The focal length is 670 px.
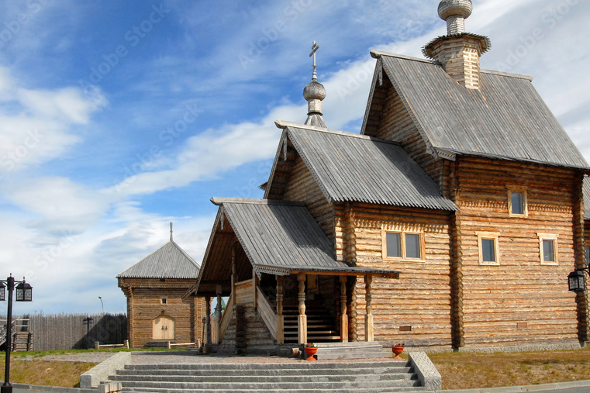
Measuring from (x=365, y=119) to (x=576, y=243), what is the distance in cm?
937

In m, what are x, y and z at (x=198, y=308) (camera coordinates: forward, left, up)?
(40.77, 5.74, -6.68)

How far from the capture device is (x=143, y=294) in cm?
3945

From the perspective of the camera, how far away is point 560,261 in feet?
80.7

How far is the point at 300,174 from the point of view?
24.4 m

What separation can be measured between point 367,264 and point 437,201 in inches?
137

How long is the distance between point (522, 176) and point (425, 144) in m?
3.89

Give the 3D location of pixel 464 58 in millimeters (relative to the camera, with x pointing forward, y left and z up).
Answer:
(27206, -6988, 5680)

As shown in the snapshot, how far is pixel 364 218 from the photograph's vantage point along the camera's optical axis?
21270mm

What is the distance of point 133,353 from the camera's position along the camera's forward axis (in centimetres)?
2713

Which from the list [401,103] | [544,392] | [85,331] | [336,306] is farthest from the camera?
[85,331]

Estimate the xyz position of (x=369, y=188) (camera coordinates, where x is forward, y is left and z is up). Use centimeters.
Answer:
(2152, -240, 25)

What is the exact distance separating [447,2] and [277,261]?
14.6m

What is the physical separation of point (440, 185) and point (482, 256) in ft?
9.42

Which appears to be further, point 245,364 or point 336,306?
point 336,306

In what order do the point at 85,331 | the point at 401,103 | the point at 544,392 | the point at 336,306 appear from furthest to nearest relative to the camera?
the point at 85,331 > the point at 401,103 > the point at 336,306 > the point at 544,392

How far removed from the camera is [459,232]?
2251 centimetres

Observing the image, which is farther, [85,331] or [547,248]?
[85,331]

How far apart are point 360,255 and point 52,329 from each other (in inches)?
1010

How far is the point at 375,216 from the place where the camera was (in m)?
21.5

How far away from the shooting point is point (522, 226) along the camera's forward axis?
78.6 feet

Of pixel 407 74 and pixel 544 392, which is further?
pixel 407 74

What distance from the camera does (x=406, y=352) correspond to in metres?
20.7
